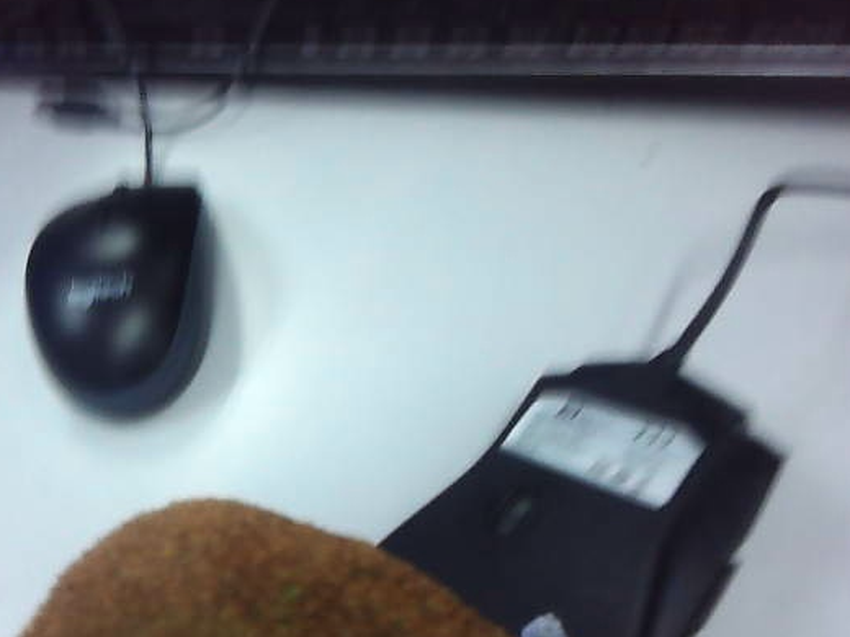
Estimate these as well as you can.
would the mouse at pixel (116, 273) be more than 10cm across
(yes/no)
no
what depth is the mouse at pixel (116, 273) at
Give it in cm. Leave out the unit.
24.2
